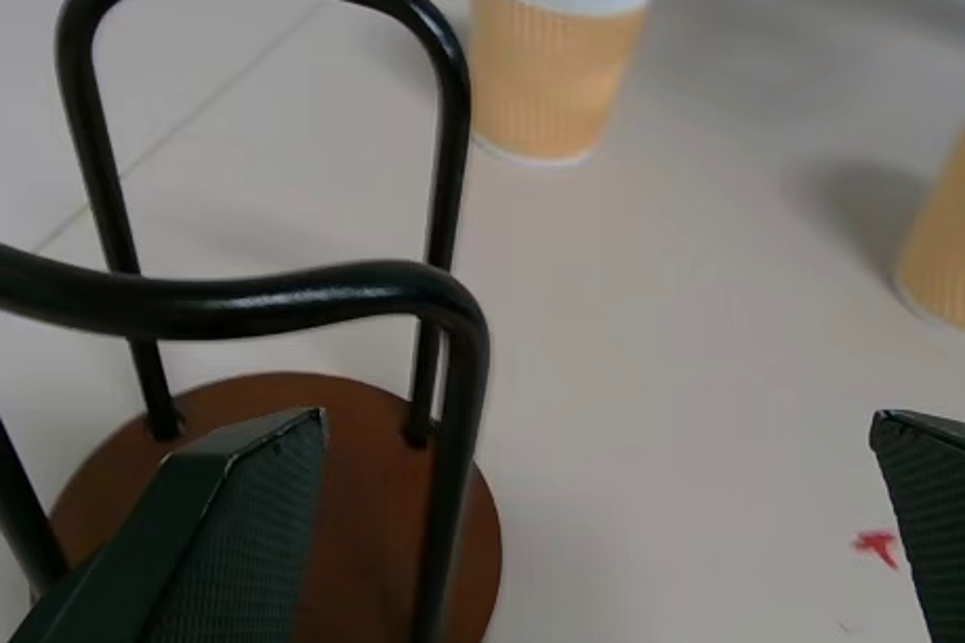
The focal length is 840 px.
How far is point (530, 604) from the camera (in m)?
0.206
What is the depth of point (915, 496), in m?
0.094
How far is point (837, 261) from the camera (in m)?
0.319
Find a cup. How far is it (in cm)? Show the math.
Position in the image: (541, 64)
Endpoints: (471, 22), (642, 22)
Apparent size = 642 - 471 = 171 px
Physical size ~ 6.0 cm
Depth = focal length * physical size / apparent size = 840 * 6.0 / 171 = 29.5 cm
